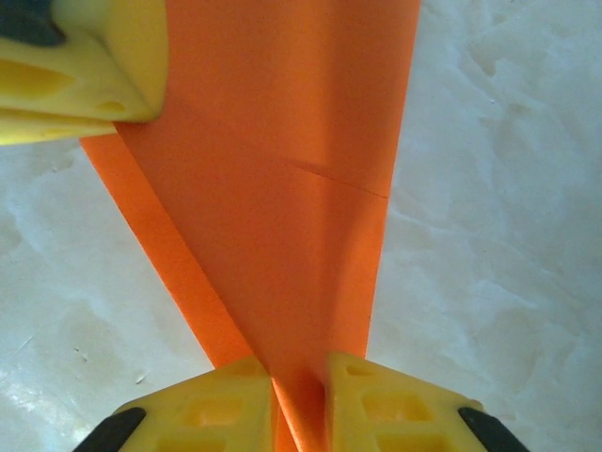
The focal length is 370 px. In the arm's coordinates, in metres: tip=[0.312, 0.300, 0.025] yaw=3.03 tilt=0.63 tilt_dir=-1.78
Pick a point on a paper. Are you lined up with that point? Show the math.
Paper: pixel (283, 208)
Spot straight below the gripper: (303, 368)
Error right in the picture ≈ -0.005 m
Error up in the picture ≈ 0.044 m
Picture right, in the arm's axes = (cos(yaw), sin(yaw)) = (cos(3.03), sin(3.03)) = (-0.994, 0.111)
Picture up, in the arm's axes = (-sin(yaw), cos(yaw)) = (-0.111, -0.994)
Move = error right × picture right + error up × picture up = -0.005 × (-0.994, 0.111) + 0.044 × (-0.111, -0.994) = (0.000, -0.044) m
Goal = tip + move = (0.312, 0.300) + (0.000, -0.044) = (0.312, 0.256) m
Distance to move = √(0.000² + (-0.044)²) = 0.044 m
Lined up (within 0.02 m)? 0.044 ≥ 0.02, so no
